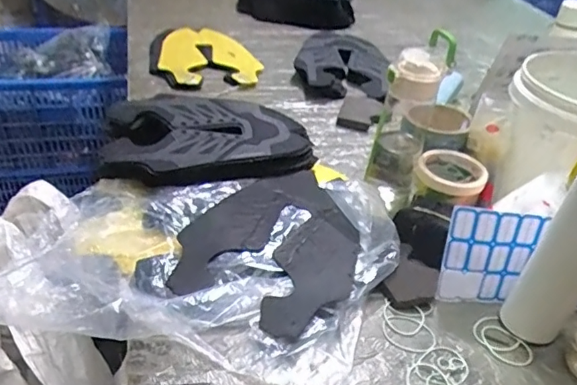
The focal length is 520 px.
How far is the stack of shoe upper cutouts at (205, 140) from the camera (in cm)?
80.7
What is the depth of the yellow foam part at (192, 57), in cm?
115.4
